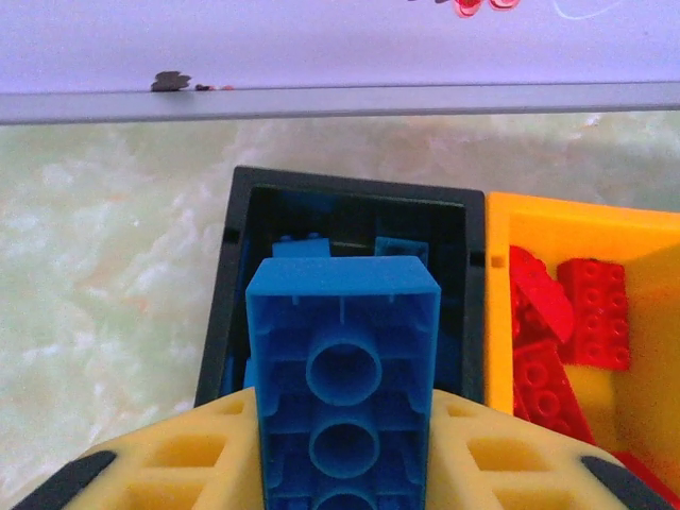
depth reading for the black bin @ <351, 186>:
7.7in.
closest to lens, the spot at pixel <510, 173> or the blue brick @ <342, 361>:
The blue brick @ <342, 361>.
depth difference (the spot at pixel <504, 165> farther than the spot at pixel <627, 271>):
1.7in.
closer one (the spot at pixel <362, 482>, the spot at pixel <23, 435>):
The spot at pixel <362, 482>.
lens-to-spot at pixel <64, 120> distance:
11.3in.
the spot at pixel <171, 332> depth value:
9.8in.
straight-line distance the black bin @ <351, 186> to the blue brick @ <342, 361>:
4.9in.
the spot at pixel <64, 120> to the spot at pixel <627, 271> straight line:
15.0in.
